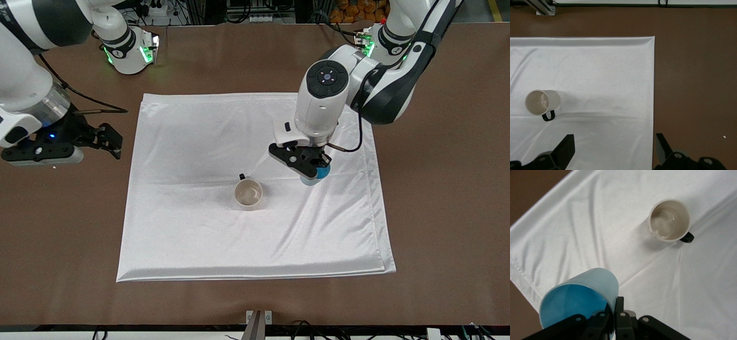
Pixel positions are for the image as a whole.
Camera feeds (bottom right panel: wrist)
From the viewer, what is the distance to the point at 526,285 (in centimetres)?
42.6

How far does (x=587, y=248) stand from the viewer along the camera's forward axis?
0.40 meters

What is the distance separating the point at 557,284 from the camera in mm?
420

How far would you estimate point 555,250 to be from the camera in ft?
1.34

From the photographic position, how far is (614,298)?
152 mm

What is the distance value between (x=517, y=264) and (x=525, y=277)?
44mm

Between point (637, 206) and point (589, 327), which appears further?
point (637, 206)

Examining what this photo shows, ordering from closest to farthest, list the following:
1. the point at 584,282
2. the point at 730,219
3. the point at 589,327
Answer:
the point at 589,327 < the point at 584,282 < the point at 730,219

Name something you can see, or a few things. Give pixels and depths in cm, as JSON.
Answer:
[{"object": "blue cup", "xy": [580, 297], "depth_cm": 19.6}]

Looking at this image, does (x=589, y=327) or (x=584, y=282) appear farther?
(x=584, y=282)

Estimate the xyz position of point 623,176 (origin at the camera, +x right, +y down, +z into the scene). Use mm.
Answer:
(-3, -221, 378)

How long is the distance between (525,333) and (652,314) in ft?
1.37

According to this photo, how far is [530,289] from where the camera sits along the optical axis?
0.43m

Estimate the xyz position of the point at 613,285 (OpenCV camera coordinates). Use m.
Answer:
(-0.014, 0.037, 0.171)

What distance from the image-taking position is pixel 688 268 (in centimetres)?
39.7

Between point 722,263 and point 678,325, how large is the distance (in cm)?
22.6

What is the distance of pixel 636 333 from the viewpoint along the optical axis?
0.11 m

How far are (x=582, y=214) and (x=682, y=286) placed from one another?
35.8 centimetres
